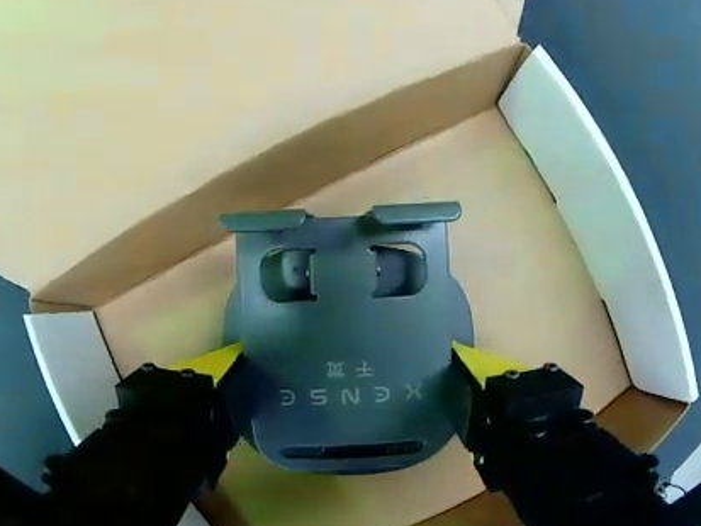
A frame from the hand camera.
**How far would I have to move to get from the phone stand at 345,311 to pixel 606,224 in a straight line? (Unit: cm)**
8.8 cm.

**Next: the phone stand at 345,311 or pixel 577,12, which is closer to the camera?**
The phone stand at 345,311.

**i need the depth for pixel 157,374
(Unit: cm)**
7.4 cm.

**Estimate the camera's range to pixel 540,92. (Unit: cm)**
9.4 cm.

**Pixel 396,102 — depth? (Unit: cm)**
9.1 cm.

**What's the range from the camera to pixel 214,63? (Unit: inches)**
5.0 in.

